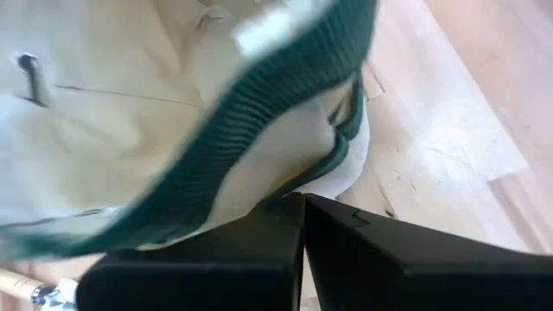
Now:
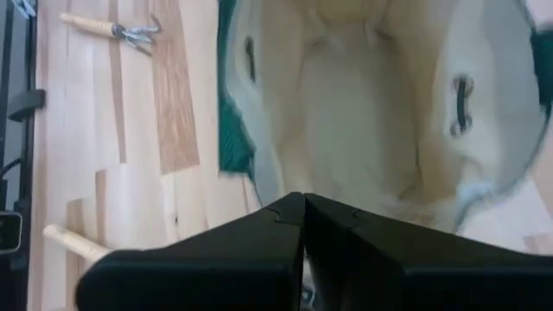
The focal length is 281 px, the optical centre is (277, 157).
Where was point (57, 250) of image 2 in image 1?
out of view
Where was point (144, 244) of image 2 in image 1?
[76, 267]
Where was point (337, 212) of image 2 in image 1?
on the gripper
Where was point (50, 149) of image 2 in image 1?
out of view
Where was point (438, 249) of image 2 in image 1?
on the gripper
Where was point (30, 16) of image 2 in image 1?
out of view
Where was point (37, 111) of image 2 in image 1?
out of view
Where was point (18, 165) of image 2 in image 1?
out of view
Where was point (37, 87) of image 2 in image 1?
out of view
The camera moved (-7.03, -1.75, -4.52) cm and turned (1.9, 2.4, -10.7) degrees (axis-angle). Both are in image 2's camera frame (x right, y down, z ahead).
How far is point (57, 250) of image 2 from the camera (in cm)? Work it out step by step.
Match in image 1: out of view, so can't triangulate
Estimated depth ≈ 31.0 cm
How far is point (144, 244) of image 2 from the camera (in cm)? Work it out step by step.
Match in image 1: (76, 267)
Lens distortion: small
With the camera's turn undone = (76, 267) rotated by (-1.9, -2.4, 10.7) degrees = (36, 239)
Parallax in x = 36 − 144 = -108 px
Pixels from centre = 36 − 277 = -241 px
Depth = (focal length × move right − pixels from centre × move ahead) / parallax = (281 × (-7.03) − (-241) × (-4.52)) / (-108) = (-1975.43 − 1089.32) / (-108) = -3064.75 / (-108) = 28.4 cm
